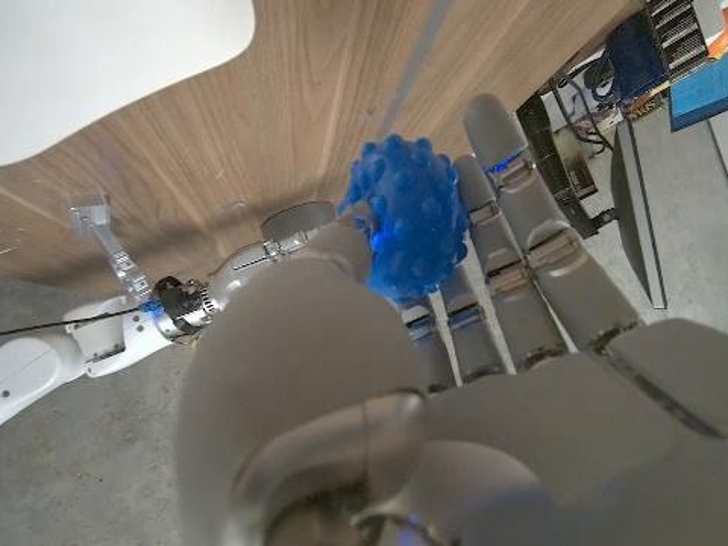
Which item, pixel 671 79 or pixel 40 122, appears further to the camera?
pixel 671 79

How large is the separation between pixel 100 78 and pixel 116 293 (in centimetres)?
55.0

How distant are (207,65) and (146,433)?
91.0cm

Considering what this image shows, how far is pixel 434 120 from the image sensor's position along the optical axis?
0.472m

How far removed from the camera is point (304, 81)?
303 millimetres

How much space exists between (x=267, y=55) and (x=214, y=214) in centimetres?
28.0

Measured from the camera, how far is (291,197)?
1.805 ft

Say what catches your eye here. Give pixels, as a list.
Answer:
- stress ball [408, 217]

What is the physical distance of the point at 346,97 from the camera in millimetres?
346

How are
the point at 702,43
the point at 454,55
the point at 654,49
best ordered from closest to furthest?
1. the point at 454,55
2. the point at 702,43
3. the point at 654,49

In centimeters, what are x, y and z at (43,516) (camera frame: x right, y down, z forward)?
(-71.7, 50.8, 81.5)

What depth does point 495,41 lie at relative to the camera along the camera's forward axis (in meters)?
0.346

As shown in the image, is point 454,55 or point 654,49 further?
point 654,49

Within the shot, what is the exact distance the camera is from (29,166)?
285 mm

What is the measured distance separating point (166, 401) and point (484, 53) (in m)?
0.952

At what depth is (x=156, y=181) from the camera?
1.202ft

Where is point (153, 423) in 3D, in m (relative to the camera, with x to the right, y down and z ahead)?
(-0.509, 0.343, 0.868)

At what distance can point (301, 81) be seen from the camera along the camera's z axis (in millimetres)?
301
